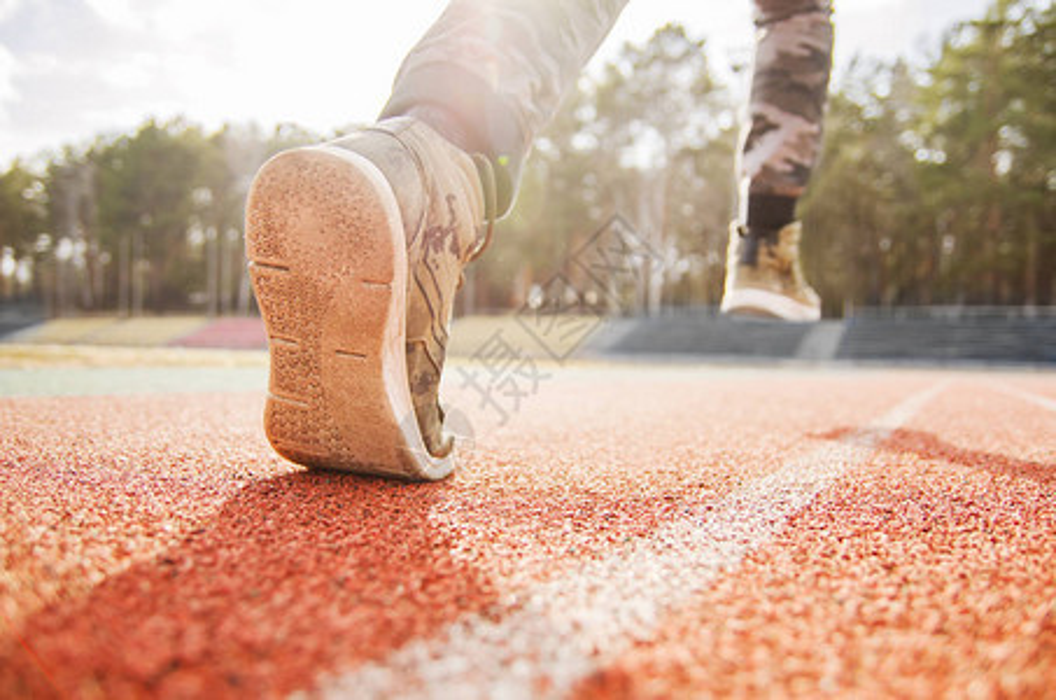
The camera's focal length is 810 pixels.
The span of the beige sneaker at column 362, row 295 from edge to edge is 11 cm.
